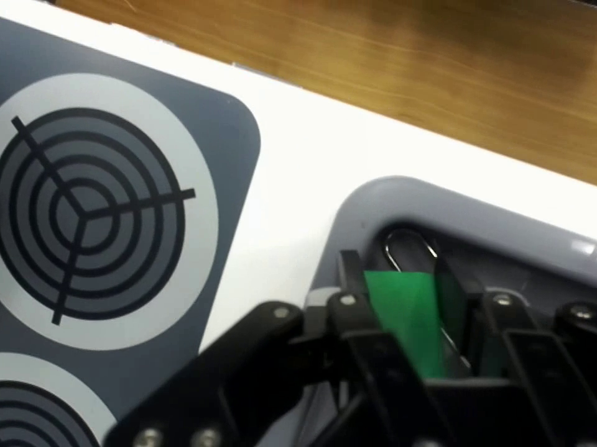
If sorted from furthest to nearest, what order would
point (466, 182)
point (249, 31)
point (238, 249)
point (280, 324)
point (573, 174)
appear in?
1. point (249, 31)
2. point (573, 174)
3. point (238, 249)
4. point (466, 182)
5. point (280, 324)

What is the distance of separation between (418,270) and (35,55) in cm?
17.9

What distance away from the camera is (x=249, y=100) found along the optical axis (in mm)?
177

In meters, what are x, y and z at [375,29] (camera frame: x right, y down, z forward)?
(0.112, -0.282, 0.659)

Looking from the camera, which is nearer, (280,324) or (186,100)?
(280,324)

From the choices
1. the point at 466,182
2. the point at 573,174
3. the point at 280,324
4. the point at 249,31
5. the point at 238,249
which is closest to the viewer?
the point at 280,324

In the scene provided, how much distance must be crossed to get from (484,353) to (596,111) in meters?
0.64

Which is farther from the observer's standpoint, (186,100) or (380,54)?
(380,54)

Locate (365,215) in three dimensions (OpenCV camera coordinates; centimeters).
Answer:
(2.6, -0.3, 17.3)

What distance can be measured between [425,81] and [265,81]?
1.766ft

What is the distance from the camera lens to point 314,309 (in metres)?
0.13

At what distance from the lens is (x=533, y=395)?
0.268ft

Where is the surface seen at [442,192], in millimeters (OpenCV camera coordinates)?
(53, -12, 166)

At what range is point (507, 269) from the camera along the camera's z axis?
174 mm

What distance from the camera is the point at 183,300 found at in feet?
0.64

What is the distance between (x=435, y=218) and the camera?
0.17 m

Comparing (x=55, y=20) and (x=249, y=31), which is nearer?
(x=55, y=20)

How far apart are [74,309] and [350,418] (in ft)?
0.53

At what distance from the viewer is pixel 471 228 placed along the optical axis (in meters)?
0.17

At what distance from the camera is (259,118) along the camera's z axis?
0.583 ft

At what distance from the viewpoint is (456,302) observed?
14.6cm

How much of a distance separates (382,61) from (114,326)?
1.890 ft

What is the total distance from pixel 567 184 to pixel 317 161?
0.298 feet
